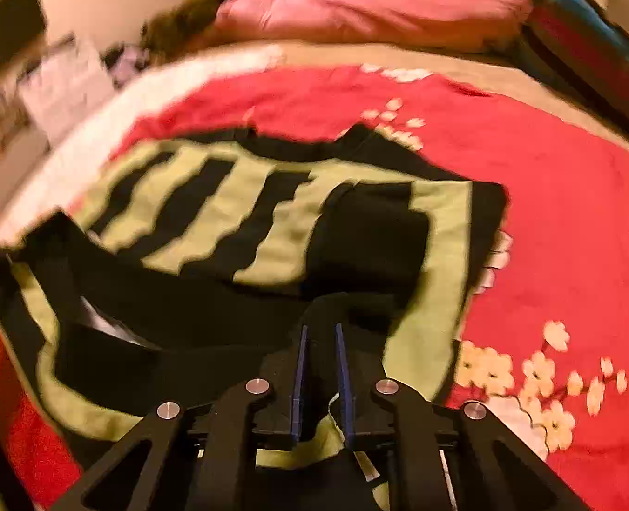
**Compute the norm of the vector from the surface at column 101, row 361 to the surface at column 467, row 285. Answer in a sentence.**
From the surface at column 101, row 361 to the surface at column 467, row 285 it is 22.7 cm.

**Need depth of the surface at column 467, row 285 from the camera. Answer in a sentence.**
The camera sees the surface at column 467, row 285 at a depth of 15.0 cm.

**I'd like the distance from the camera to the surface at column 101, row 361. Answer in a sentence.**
Seen from the camera, the surface at column 101, row 361 lies at a depth of 13.3 cm.

